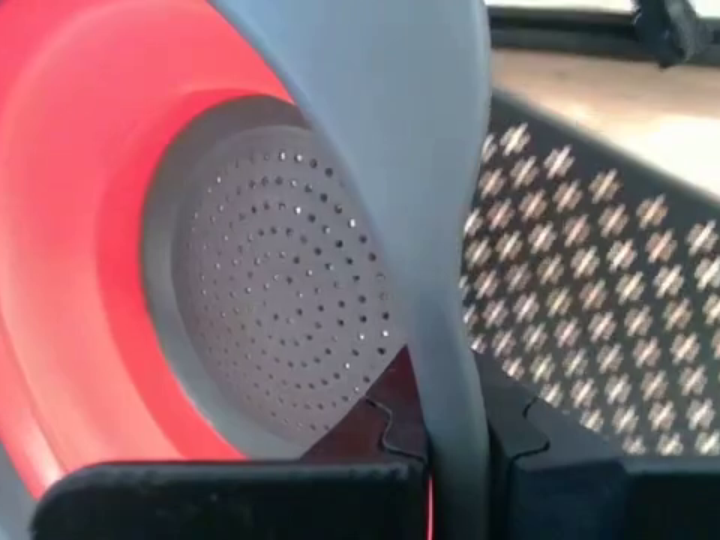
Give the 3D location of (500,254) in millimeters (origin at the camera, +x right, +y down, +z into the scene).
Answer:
(49, -6, 166)

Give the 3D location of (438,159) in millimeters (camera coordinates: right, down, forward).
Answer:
(10, -15, 64)

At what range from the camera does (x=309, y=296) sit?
14.5 cm

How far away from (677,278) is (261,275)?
0.129 meters

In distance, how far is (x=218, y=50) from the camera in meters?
0.127

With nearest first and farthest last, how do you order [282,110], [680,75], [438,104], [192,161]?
[438,104] → [282,110] → [192,161] → [680,75]

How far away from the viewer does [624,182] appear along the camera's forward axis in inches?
5.73

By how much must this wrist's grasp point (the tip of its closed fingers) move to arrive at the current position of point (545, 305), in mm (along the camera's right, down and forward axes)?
(46, -7, 55)

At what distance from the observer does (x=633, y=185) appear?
14.5 centimetres

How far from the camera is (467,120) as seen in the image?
6.3 centimetres

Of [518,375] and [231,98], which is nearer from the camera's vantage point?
[231,98]

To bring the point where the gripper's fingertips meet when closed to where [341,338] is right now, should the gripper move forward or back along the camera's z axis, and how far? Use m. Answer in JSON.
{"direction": "forward", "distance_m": 0.034}

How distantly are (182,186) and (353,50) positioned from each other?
112mm

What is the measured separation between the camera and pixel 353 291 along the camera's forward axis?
137 millimetres

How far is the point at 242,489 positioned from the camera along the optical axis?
0.035m

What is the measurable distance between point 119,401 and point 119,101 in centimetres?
9.6

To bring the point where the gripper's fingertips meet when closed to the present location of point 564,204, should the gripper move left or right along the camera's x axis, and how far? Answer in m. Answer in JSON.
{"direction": "right", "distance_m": 0.049}

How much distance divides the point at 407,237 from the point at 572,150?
0.112m

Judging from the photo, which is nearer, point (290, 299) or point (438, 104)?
point (438, 104)

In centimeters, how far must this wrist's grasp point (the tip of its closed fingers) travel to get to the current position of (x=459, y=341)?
4.5

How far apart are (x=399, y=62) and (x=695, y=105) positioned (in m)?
0.255

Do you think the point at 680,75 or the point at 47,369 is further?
the point at 680,75

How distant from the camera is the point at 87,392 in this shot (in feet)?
0.540

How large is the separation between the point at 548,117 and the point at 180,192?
0.121m

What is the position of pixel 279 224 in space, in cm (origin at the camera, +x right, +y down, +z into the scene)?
(-2.3, -1.4, 14.5)

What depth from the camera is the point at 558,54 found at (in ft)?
0.874

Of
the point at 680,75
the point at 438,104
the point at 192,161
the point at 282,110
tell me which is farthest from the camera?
the point at 680,75
